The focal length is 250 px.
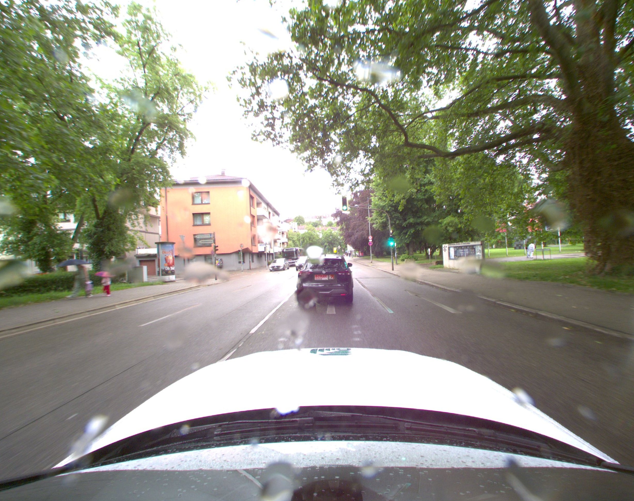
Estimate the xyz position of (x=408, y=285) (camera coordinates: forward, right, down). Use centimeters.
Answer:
(1206, 452, 170)

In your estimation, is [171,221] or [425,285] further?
[171,221]

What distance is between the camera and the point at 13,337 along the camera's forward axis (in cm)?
645

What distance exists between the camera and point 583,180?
7704 millimetres

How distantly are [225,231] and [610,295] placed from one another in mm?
33791

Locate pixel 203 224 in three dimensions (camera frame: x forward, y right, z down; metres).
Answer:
(33.80, -14.92, -3.37)

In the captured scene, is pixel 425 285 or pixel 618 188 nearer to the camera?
pixel 618 188

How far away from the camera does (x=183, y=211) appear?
33658mm

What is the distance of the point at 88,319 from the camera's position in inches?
317

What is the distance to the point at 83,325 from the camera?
710 cm

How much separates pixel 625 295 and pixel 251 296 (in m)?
11.4

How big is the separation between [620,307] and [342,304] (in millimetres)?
6380

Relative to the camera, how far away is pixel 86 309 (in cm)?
868

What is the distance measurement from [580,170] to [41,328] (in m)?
16.5

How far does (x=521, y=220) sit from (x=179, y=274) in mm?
36498

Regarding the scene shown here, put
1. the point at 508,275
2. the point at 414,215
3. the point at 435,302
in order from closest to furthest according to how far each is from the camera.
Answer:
the point at 435,302 → the point at 508,275 → the point at 414,215

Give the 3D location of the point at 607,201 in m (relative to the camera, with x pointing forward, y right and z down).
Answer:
(7.97, 9.69, -1.61)

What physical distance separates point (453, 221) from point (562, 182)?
1757cm

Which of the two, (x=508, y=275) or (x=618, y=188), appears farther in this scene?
(x=508, y=275)

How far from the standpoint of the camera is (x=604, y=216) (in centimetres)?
813

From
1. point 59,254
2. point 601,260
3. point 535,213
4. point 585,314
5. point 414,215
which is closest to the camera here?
point 585,314

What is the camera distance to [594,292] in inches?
269

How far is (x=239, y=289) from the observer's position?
43.3 ft
